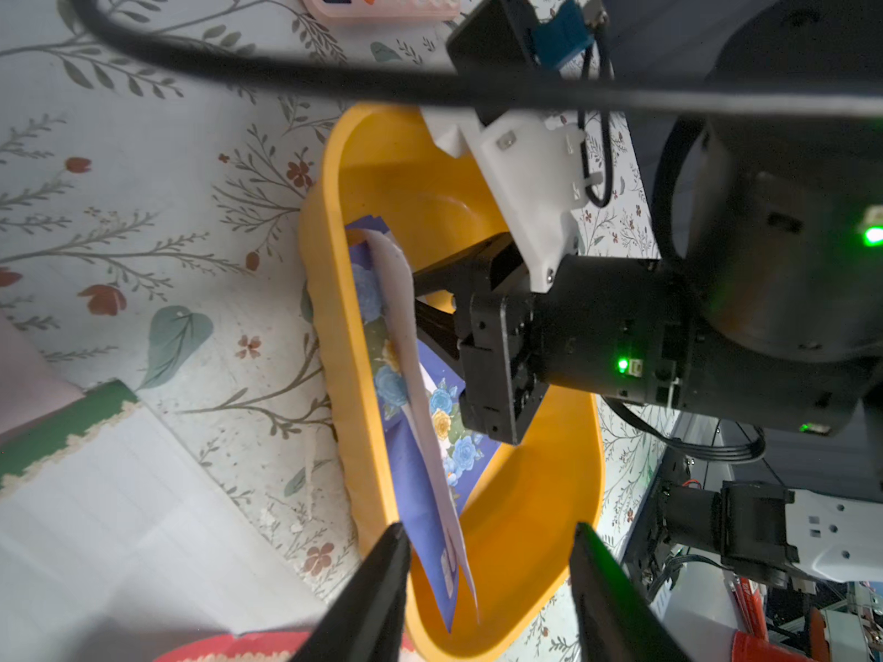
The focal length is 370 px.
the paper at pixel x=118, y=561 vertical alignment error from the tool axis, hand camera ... 37 mm down
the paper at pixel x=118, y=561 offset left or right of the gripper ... 128 mm to the left
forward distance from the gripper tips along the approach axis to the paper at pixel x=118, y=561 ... 19 mm
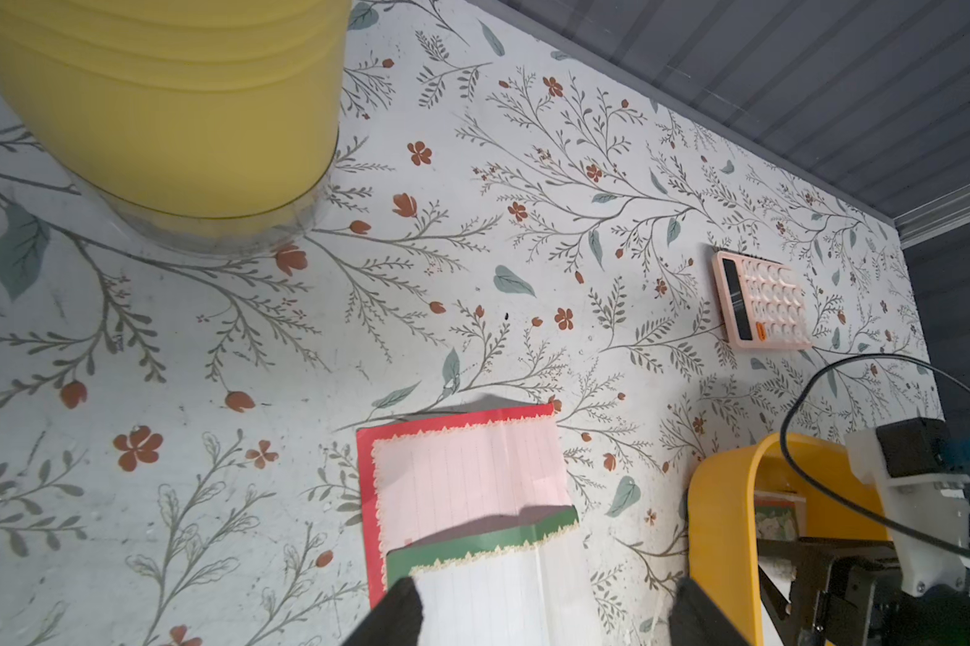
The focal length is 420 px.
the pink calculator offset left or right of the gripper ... 209 mm to the right
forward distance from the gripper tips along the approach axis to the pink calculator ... 312 mm
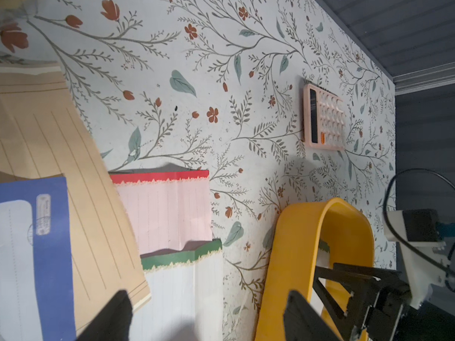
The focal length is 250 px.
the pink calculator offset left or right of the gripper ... 186 mm to the right
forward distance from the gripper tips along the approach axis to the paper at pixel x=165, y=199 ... 122 mm
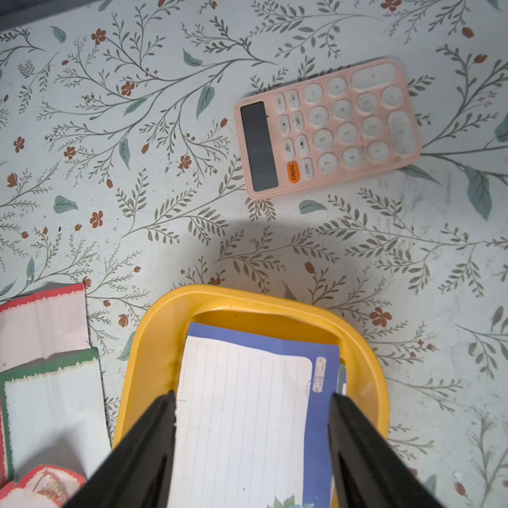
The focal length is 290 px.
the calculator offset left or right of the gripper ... 58 mm to the right
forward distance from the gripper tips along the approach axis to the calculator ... 191 mm
